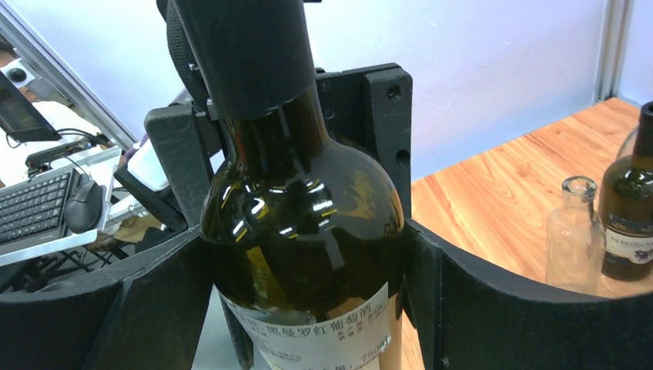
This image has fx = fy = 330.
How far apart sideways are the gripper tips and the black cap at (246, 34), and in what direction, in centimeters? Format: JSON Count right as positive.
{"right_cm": -1.3}
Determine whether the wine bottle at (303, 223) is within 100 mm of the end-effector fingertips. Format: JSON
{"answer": true}
